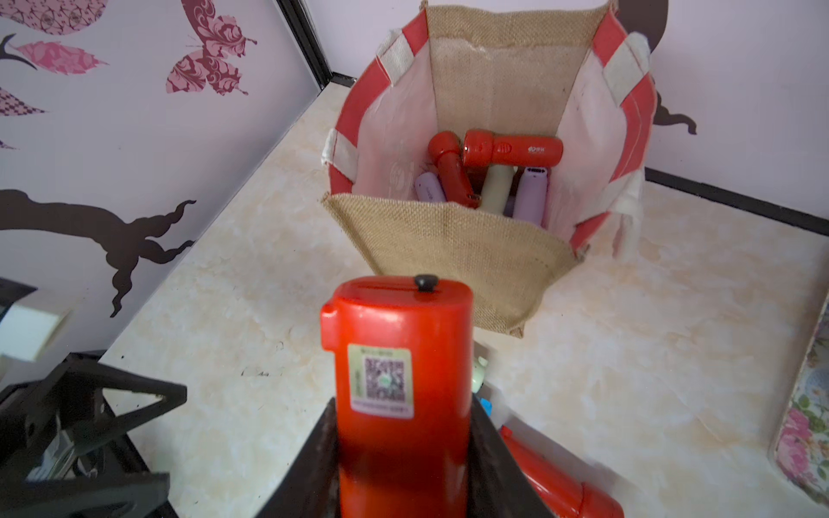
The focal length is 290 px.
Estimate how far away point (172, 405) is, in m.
0.26
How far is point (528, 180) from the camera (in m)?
0.39
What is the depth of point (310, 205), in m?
0.54
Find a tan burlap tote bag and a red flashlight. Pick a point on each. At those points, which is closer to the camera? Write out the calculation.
Tan burlap tote bag: pixel (448, 251), depth ≈ 24.2 cm
Red flashlight: pixel (399, 359), depth ≈ 6.9 cm
Depths: 6.9 < 24.2
Closer to the camera: red flashlight
